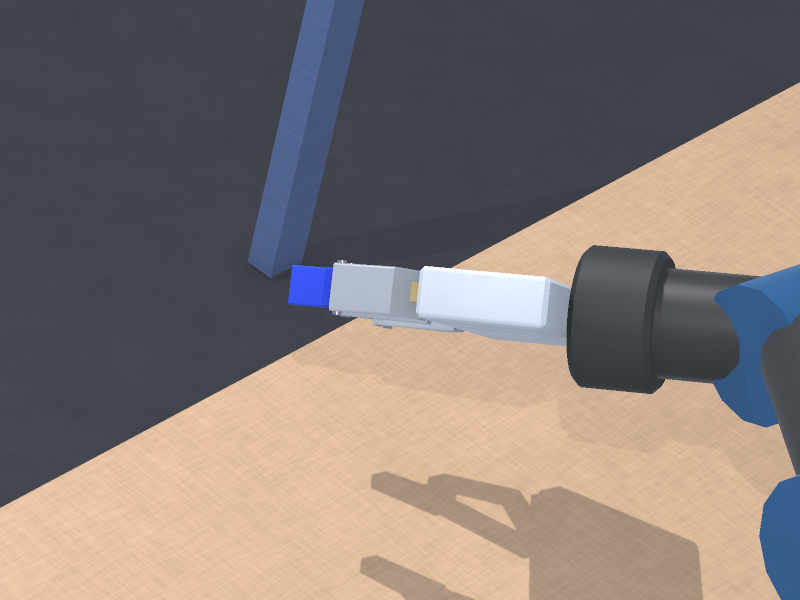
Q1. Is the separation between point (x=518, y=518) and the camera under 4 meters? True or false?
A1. True.

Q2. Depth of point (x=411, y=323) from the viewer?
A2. 1.71 meters.

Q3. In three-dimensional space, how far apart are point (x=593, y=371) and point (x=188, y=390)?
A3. 1.56 meters.

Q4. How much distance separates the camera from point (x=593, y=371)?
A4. 1.63 meters.

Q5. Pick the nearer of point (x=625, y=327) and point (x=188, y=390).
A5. Point (x=625, y=327).

